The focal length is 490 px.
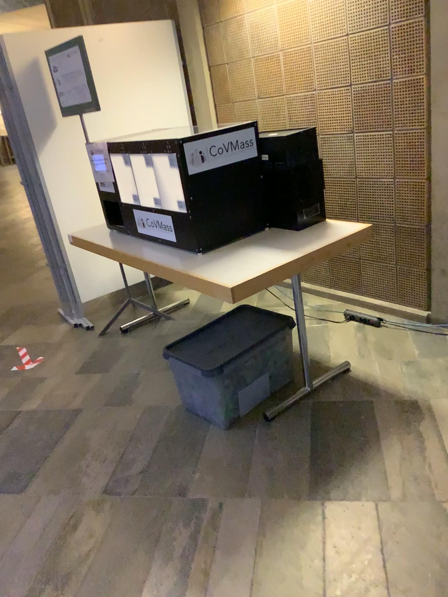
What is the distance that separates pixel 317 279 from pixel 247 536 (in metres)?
2.07

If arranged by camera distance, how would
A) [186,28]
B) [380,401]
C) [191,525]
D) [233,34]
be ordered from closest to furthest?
1. [191,525]
2. [380,401]
3. [233,34]
4. [186,28]

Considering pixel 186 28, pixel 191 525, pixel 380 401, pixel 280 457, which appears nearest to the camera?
pixel 191 525

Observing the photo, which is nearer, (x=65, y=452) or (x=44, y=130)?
(x=65, y=452)

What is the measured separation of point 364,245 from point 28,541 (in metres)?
2.25

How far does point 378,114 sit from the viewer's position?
2621mm

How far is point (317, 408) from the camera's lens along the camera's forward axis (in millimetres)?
2277

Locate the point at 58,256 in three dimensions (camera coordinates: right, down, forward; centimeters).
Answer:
(-117, -25, 351)

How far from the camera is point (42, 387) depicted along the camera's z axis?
2.85 m

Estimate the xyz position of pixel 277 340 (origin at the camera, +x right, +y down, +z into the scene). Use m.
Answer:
(0.26, 0.23, 2.36)

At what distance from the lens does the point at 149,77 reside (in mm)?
3570

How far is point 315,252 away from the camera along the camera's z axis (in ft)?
6.83

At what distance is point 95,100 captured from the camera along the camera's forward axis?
3.03 meters

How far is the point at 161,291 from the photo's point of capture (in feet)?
12.3

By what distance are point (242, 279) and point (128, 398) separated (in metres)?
1.09

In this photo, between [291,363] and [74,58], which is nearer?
[291,363]

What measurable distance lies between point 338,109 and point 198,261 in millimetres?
1334

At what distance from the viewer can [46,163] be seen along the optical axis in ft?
10.7

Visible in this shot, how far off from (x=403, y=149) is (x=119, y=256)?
62.2 inches

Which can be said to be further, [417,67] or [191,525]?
[417,67]

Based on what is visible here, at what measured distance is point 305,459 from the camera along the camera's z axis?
1.97 meters

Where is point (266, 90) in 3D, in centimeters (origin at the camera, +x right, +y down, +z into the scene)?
(27, -128, 315)

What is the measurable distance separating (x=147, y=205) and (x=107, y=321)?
1.37m
